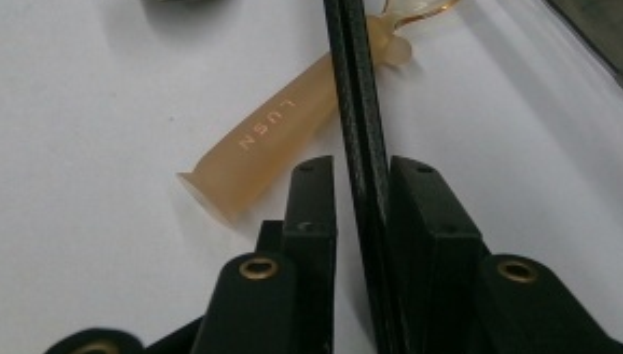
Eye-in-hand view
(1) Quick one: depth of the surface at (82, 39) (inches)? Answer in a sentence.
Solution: The distance between the lens and the surface at (82, 39) is 6.3 inches.
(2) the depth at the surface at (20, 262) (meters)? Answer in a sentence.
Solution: Along the camera's viewing axis, the surface at (20, 262) is 0.131 meters out.
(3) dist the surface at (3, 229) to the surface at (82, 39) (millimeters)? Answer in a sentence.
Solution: Between the surface at (3, 229) and the surface at (82, 39), the distance is 68 millimeters.
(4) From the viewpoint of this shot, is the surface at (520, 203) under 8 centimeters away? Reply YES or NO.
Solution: NO.
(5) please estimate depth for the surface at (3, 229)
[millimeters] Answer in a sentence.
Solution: The surface at (3, 229) lies at roughly 134 millimeters from the camera.
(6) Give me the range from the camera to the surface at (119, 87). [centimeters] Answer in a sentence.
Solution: The range from the camera to the surface at (119, 87) is 15.1 centimeters.
